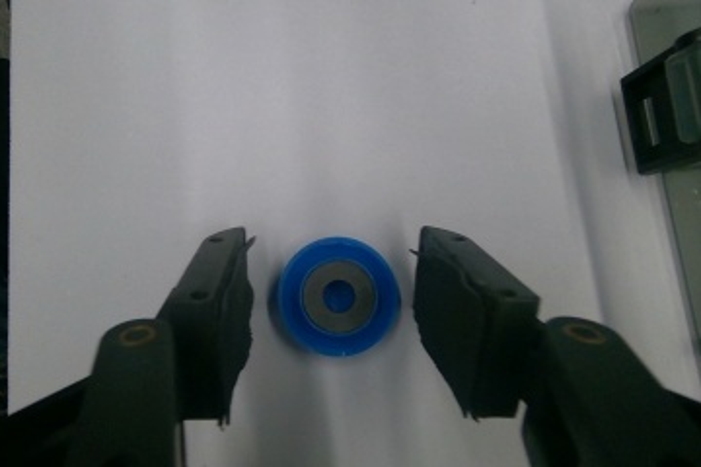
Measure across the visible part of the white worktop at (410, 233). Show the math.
Physical size ≈ 17.7 cm
Edges: (10, 233), (668, 233)
Size in the image = 668 - 10 = 658 px
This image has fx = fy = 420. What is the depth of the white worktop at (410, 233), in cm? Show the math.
Depth = focal length × physical size / size in the image = 420 × 17.7 / 658 = 11.3 cm
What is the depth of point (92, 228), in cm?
11.3
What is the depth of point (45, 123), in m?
0.116
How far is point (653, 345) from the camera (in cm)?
11.0
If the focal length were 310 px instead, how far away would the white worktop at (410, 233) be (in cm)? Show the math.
Depth = focal length × physical size / size in the image = 310 × 17.7 / 658 = 8.3 cm
